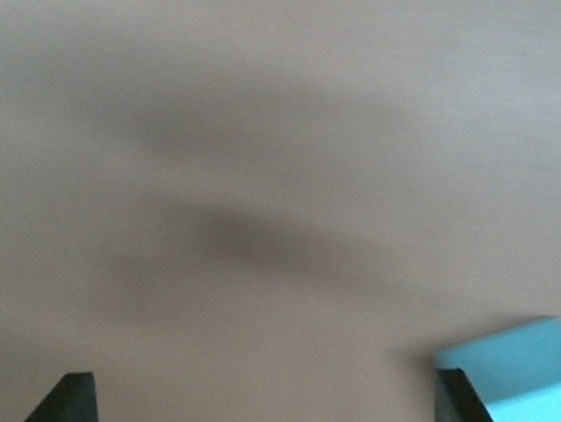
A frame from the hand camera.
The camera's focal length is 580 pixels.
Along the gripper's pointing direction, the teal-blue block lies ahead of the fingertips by 66 mm.
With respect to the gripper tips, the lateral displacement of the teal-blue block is 108 mm right.
